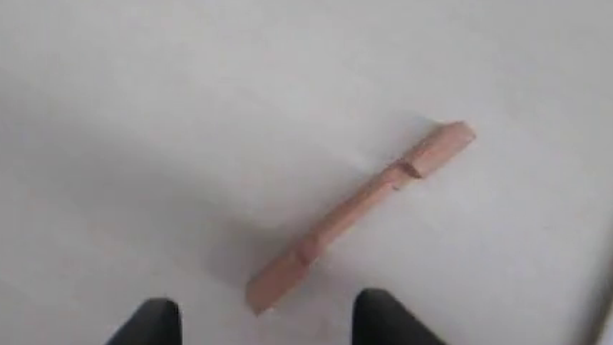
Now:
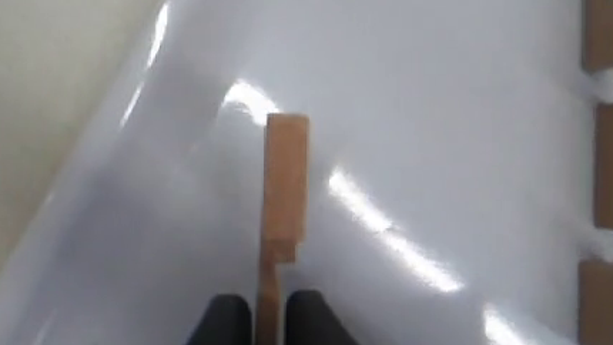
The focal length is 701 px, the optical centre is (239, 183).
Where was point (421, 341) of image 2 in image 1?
out of view
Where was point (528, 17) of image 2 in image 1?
out of view
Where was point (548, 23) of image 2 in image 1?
out of view
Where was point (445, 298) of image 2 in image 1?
out of view
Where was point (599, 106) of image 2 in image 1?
out of view
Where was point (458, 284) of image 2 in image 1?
out of view
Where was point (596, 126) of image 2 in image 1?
out of view
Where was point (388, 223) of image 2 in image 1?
out of view
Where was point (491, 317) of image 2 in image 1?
out of view
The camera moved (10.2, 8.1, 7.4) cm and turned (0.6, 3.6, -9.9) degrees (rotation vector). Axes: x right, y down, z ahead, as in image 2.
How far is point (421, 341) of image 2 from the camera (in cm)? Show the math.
Match in image 1: out of view, so can't triangulate
Estimated depth ≈ 14.6 cm
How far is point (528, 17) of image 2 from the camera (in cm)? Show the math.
Match in image 1: out of view, so can't triangulate
Estimated depth ≈ 14.6 cm
